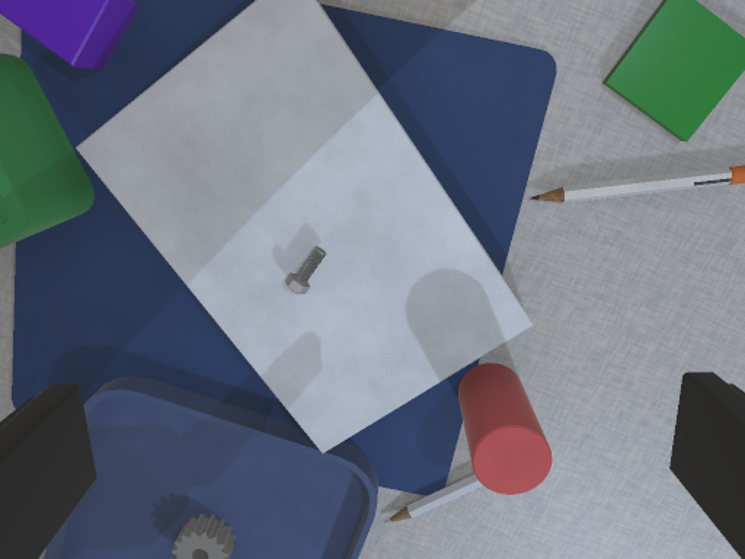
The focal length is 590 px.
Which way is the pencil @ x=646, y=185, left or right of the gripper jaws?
right
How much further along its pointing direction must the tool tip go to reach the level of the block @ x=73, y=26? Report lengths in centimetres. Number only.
24.6
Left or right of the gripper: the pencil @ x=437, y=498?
right
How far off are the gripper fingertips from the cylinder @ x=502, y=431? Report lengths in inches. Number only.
9.0
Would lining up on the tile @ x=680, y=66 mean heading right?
yes
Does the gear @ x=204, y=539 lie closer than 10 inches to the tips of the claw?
no
